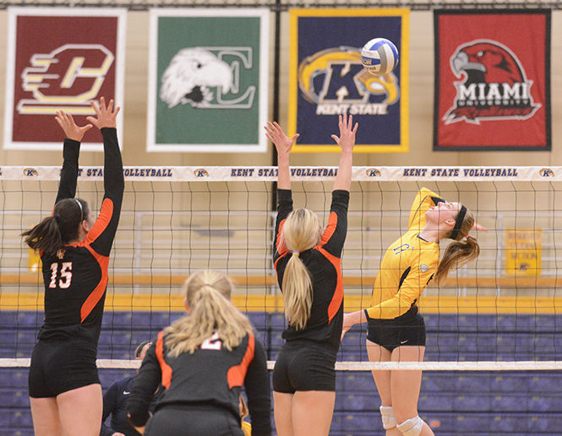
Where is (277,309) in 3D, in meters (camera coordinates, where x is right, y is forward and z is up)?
(-0.05, 22.28, -1.36)

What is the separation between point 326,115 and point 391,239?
2.52 meters

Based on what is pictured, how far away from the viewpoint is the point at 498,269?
78.8 feet

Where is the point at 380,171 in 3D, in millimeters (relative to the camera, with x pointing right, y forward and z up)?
(791, 11937, 365)

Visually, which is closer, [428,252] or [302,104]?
[428,252]

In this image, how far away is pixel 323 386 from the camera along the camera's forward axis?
8.74 m

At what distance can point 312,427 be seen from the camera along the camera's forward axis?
28.5ft

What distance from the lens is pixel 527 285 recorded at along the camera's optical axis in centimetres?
2350

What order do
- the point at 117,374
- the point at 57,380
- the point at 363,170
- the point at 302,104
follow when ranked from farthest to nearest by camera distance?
the point at 302,104, the point at 117,374, the point at 363,170, the point at 57,380

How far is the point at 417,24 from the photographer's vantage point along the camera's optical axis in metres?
27.4

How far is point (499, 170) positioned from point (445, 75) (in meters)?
13.2

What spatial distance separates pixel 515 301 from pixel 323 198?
15.8 feet

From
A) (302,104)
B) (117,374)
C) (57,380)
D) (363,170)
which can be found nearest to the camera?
(57,380)

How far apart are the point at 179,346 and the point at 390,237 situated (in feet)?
63.2

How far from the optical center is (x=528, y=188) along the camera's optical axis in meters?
26.0

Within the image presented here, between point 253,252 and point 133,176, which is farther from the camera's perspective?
point 253,252

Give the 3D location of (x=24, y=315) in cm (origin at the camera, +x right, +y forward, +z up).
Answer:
(-373, 2191, -142)

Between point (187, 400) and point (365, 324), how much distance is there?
1558 cm

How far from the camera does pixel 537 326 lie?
21219 millimetres

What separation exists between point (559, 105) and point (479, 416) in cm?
858

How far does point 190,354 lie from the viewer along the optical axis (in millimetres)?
6461

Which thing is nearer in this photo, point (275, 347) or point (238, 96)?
point (275, 347)

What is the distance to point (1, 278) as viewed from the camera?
80.0 feet
